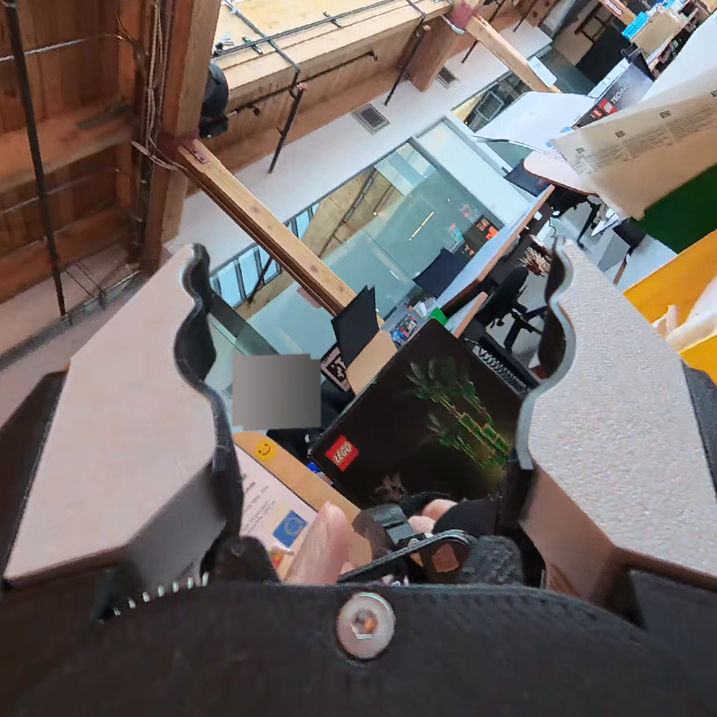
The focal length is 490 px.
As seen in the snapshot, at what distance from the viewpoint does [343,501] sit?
58.8 cm

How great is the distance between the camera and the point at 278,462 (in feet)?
1.98

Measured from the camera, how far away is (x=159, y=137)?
340.9 centimetres

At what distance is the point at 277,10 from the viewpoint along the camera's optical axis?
171.34 inches

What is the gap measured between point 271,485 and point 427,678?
0.56m

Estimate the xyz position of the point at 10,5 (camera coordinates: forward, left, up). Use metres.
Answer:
(1.897, 1.440, 1.471)

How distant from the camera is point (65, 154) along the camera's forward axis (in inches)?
121.33

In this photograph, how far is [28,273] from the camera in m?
4.05

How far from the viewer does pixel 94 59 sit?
297.4 centimetres

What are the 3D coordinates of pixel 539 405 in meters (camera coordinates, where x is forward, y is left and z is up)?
(0.080, -0.029, -0.007)

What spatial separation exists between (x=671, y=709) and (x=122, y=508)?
0.06 m

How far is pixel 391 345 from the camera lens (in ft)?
7.54

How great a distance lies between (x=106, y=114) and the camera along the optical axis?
328.6cm

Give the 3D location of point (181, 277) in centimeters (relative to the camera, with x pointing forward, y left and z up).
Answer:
(11.2, 4.0, 1.9)
